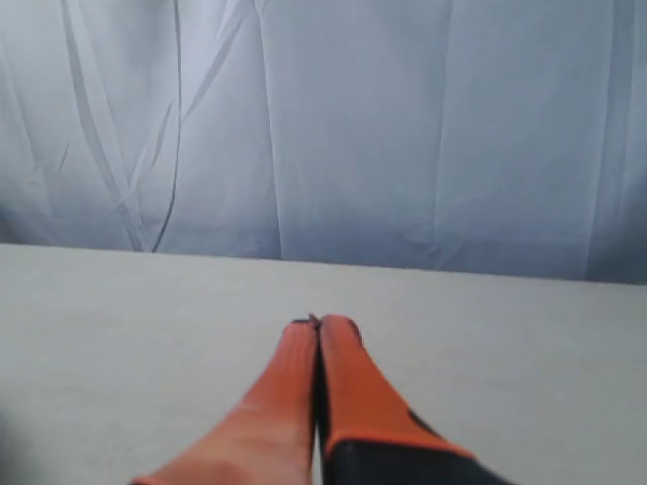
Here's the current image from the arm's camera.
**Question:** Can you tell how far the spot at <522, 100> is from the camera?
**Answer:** 65.2 centimeters

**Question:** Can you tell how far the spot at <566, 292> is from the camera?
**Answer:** 65.2 centimeters

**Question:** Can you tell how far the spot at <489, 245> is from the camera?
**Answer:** 75.5 centimeters

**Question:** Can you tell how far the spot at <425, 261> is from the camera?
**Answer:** 78.9 centimeters

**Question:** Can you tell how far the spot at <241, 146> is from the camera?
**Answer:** 76.0 centimeters

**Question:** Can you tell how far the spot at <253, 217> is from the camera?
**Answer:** 81.4 centimeters

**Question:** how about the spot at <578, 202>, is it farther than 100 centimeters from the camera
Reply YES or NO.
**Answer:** NO

